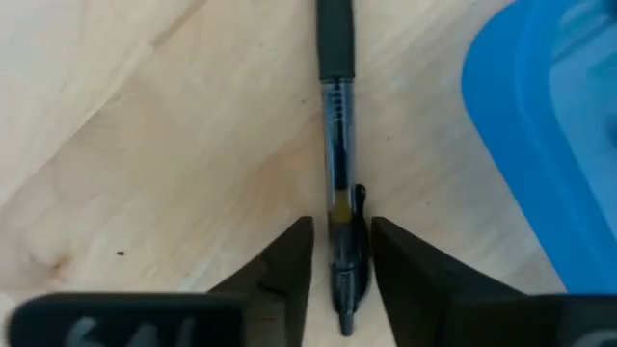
What is the lateral distance, with direction, from the gripper tips to the black pen in mm? Positive means right. Answer: +1
